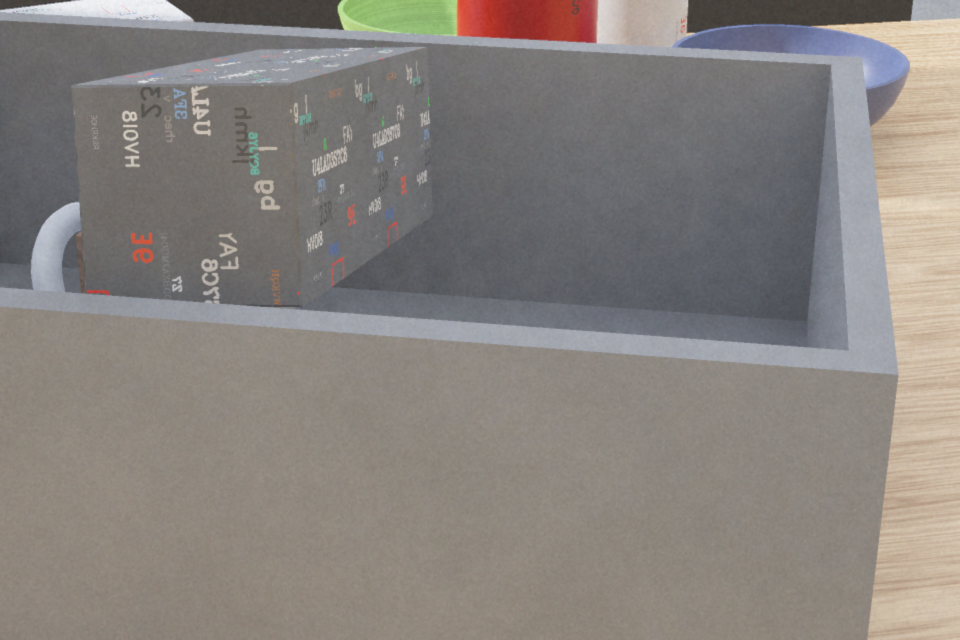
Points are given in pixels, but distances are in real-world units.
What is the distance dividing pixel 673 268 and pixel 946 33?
52.1 centimetres

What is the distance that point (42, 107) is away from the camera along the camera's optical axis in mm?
815

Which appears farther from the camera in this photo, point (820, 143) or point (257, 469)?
point (820, 143)

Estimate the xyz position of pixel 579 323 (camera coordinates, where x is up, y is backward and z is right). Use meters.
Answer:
(-0.002, -0.797, 0.044)

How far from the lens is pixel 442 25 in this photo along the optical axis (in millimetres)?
1169

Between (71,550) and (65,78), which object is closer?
(71,550)

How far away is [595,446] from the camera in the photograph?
516mm

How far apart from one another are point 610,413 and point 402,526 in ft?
0.242

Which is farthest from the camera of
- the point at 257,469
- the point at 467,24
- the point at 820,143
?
the point at 467,24

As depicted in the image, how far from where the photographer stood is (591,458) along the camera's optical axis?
20.38 inches

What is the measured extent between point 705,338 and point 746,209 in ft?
0.191

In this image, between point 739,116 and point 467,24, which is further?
point 467,24

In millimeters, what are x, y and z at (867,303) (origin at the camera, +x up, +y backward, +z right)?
(5, -534, 114)

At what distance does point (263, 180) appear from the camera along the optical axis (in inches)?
21.46

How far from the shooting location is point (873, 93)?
0.974 metres

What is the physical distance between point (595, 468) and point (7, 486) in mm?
180

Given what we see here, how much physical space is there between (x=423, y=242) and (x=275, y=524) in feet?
0.946

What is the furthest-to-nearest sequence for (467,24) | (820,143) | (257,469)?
(467,24)
(820,143)
(257,469)

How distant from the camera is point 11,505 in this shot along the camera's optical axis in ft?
1.824

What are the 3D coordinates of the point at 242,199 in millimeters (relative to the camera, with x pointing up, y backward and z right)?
(36, -547, -71)

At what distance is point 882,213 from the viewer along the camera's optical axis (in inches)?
36.69

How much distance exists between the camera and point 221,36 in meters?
0.788

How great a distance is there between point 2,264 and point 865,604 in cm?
47.9
